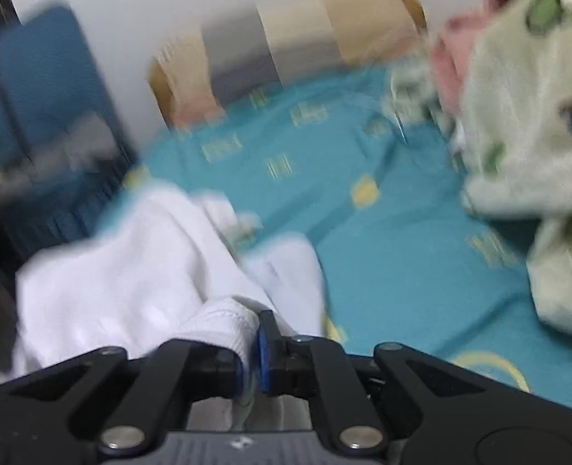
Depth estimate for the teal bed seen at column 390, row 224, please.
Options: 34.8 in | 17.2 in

17.2 in

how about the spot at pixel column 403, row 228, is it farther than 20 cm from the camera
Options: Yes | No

Yes

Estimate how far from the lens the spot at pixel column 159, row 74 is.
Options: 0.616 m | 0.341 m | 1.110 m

1.110 m

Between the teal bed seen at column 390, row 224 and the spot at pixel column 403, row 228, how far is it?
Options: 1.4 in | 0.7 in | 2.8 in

0.7 in

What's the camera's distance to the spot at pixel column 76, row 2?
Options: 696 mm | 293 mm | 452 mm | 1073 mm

1073 mm

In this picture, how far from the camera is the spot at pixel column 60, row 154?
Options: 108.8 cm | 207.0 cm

108.8 cm

